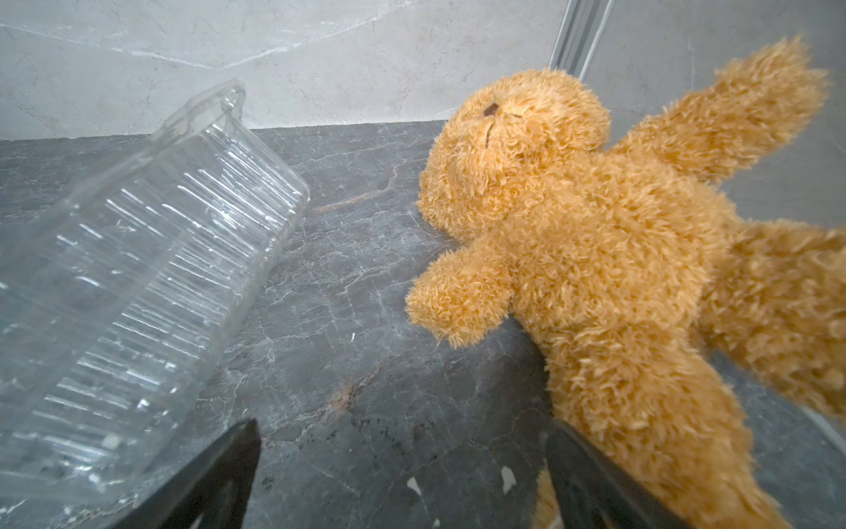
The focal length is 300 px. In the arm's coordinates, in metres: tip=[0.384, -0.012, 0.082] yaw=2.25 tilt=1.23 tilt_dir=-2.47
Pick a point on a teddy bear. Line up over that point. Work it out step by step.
Teddy bear: at (609, 247)
Where the gripper would land: (404, 482)
Error right in the image ~ 0.096 m
Error up in the image ~ 0.076 m
Image right, in the arm's axes = (cos(yaw), sin(yaw)) = (cos(2.25), sin(2.25)) = (-0.628, 0.778)
Image up, in the arm's axes = (-sin(yaw), cos(yaw)) = (-0.778, -0.628)
Move = error right * image right + error up * image up = 0.096 * (-0.628, 0.778) + 0.076 * (-0.778, -0.628) = (-0.119, 0.027) m
Target = tip + move = (0.384, -0.012) + (-0.119, 0.027) = (0.265, 0.015) m
Length of the move = sqrt((-0.119)**2 + 0.027**2) = 0.122 m
Lined up before the move (within 0.02 m)? 0.122 >= 0.02, so no
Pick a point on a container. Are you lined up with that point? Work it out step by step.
Container: at (133, 274)
Where the gripper would land: (404, 482)
Error right in the image ~ -0.207 m
Error up in the image ~ 0.119 m
Image right, in the arm's axes = (cos(yaw), sin(yaw)) = (cos(2.25), sin(2.25)) = (-0.628, 0.778)
Image up, in the arm's axes = (-sin(yaw), cos(yaw)) = (-0.778, -0.628)
Move = error right * image right + error up * image up = -0.207 * (-0.628, 0.778) + 0.119 * (-0.778, -0.628) = (0.037, -0.236) m
Target = tip + move = (0.384, -0.012) + (0.037, -0.236) = (0.421, -0.248) m
Length of the move = sqrt(0.037**2 + (-0.236)**2) = 0.239 m
Lined up (within 0.02 m)? 0.239 >= 0.02, so no
